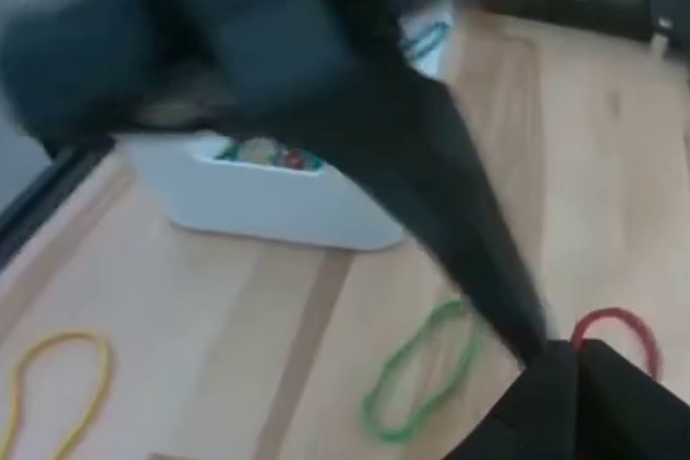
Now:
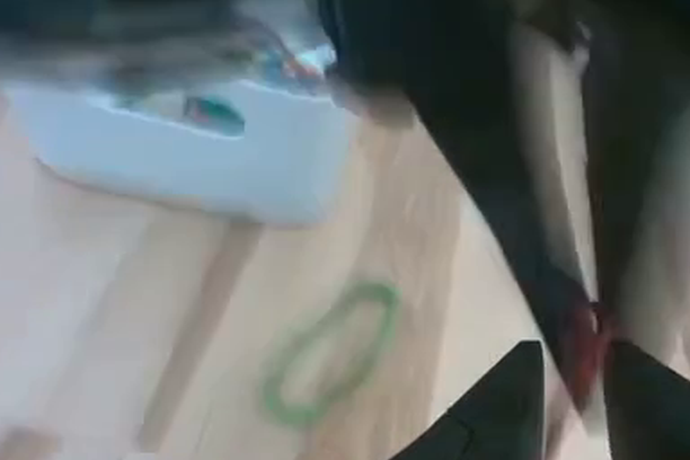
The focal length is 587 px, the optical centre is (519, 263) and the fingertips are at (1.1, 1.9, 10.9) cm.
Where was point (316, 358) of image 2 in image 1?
[410, 374]
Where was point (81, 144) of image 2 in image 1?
[196, 197]
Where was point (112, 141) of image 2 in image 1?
[214, 191]
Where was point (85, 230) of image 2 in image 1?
[205, 272]
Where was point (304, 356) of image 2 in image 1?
[398, 373]
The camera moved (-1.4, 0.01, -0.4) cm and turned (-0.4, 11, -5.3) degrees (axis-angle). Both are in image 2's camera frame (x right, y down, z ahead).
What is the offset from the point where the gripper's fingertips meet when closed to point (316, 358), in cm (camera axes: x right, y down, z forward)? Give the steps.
In image 1: (410, 374)
Lens distortion: small
With the camera's turn undone = (410, 374) rotated by (0.4, -11, 5.3) degrees = (277, 360)
Parallax in x = 277 - 316 = -39 px
Pixels from centre = 277 - 519 = -242 px
Depth = (focal length * move right - pixels from centre * move ahead) / parallax = (587 * (-1.4) - (-242) * (-0.4)) / (-39) = (-821.8 - 96.8) / (-39) = -918.6 / (-39) = 23.6 cm
Right of the camera = (x - centre x) * depth / focal length = (316 - 519) * 23.6 / 587 = -8.2 cm
Down from the camera = (y - centre y) * depth / focal length = (358 - 263) * 23.6 / 587 = 3.8 cm
From the fingertips = (right, down, depth) - fingertips = (-8.2, 3.8, 23.6) - (1.1, 1.9, 10.9) = (-9.3, 1.9, 12.7) cm
Between the fingers? no
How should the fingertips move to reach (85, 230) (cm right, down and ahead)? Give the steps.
In image 1: (205, 272)
Lens distortion: small
With the camera's turn undone = (205, 272) rotated by (0.4, -11, 5.3) degrees = (42, 230)
Parallax in x = 42 - 85 = -43 px
Pixels from centre = 42 - 519 = -477 px
Depth = (focal length * move right - pixels from centre * move ahead) / parallax = (587 * (-1.4) - (-477) * (-0.4)) / (-43) = (-821.8 - 190.8) / (-43) = -1012.6 / (-43) = 23.5 cm
Right of the camera ~ -17.6 cm
Down from the camera ~ -1.3 cm
From the fingertips = (right, down, depth) - fingertips = (-17.6, -1.3, 23.5) - (1.1, 1.9, 10.9) = (-18.7, -3.2, 12.6) cm
Between the fingers? no
